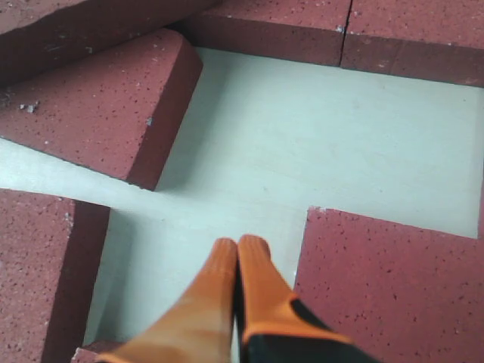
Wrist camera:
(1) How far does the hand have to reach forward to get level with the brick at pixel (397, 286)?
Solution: About 73 mm.
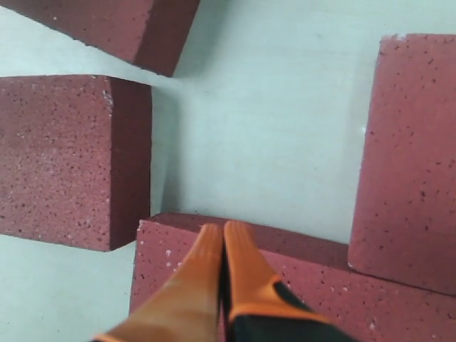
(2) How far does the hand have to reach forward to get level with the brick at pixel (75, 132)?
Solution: About 130 mm.
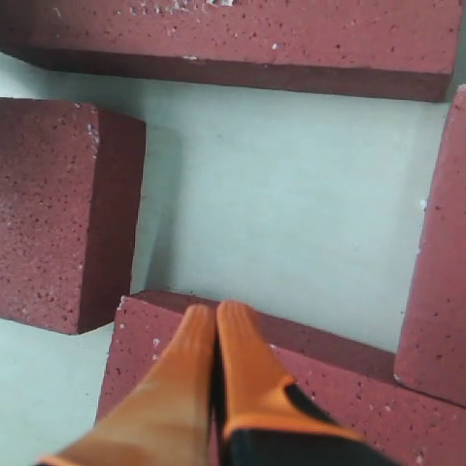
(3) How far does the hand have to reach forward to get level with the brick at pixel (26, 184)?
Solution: About 142 mm.
